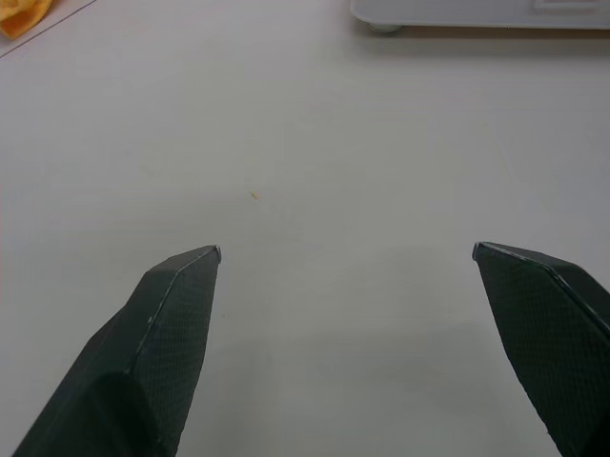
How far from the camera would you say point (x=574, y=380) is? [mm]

66

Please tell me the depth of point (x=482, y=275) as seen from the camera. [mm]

98

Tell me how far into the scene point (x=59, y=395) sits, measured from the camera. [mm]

55

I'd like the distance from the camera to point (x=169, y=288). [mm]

69

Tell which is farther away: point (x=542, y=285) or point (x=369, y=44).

point (x=369, y=44)

